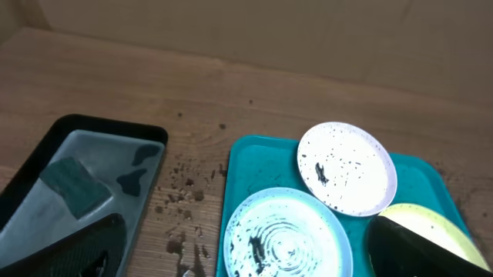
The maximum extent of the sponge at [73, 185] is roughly 3.7 in.
